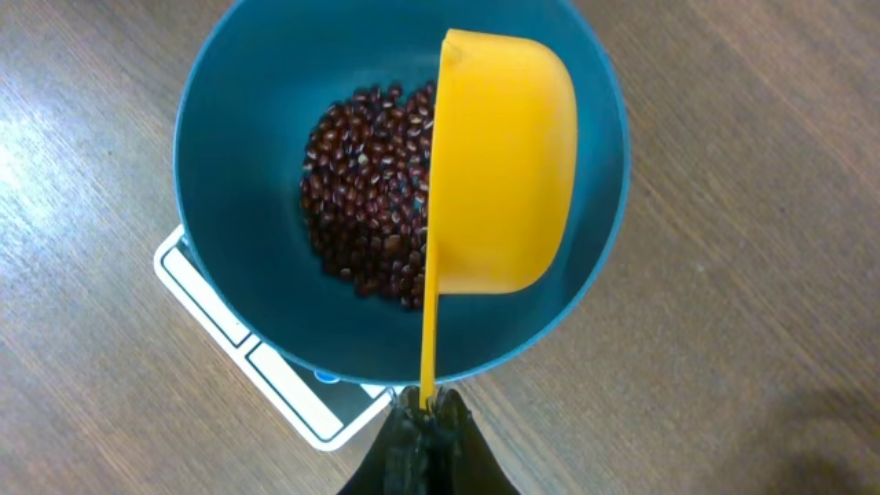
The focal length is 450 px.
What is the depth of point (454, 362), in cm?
17.2
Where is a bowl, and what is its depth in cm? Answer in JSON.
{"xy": [292, 52], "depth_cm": 19.6}
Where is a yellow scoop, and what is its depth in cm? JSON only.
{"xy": [505, 112], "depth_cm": 10.1}
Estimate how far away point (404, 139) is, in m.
0.22
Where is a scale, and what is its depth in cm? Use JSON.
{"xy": [327, 406], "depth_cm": 24.8}
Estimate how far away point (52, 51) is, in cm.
27.5
